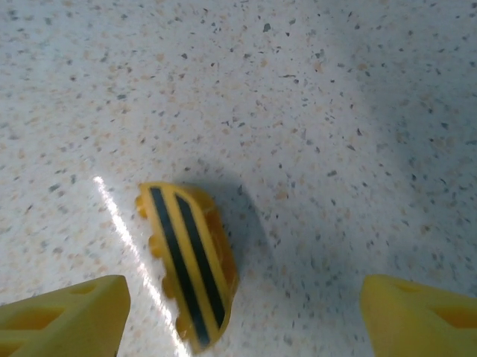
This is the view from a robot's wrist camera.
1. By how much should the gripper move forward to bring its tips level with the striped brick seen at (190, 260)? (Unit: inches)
0.4
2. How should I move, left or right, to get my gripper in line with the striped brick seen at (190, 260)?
left
